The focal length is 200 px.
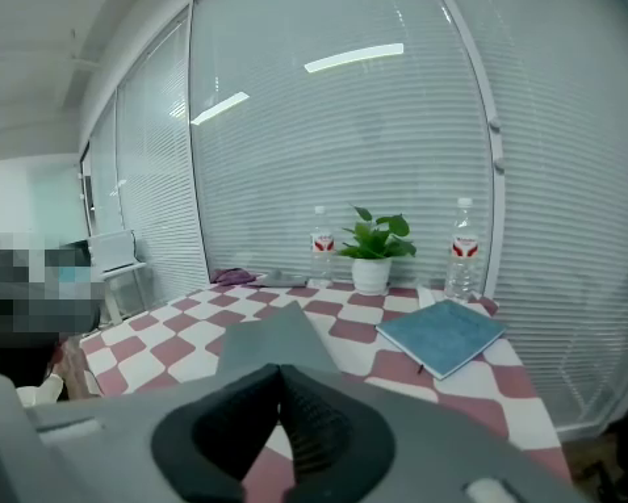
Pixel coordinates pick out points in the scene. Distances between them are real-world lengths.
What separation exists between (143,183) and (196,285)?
81.0cm

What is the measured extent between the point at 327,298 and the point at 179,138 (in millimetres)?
1042

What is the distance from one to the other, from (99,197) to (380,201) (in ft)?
9.144

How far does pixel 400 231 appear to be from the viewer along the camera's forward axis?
468mm

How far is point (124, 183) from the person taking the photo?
3.689ft

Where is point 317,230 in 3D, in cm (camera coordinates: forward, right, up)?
(55.4, 1.0, 5.8)

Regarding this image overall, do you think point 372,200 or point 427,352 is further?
point 372,200

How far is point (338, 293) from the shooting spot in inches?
20.77

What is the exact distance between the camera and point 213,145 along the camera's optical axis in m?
0.737

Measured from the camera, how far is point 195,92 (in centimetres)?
71.8

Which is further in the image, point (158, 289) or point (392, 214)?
point (158, 289)

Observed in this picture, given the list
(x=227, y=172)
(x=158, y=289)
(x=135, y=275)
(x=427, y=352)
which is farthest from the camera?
(x=135, y=275)

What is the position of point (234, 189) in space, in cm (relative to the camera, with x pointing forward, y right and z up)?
(74.4, -31.3, 25.4)

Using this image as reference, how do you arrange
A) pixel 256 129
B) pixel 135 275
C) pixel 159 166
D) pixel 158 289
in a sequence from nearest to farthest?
pixel 256 129 < pixel 159 166 < pixel 158 289 < pixel 135 275

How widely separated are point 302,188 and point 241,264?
16.25 inches

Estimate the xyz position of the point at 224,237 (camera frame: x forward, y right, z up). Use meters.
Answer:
(0.811, -0.391, 0.068)

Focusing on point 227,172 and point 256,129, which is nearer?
point 256,129

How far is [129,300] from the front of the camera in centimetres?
152.0

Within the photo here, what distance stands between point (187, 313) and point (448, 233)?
0.728 m

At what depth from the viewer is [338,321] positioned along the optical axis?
1.262ft

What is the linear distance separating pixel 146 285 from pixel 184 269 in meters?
0.728

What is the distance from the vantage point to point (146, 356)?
24.4cm

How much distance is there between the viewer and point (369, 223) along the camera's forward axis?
58.2cm
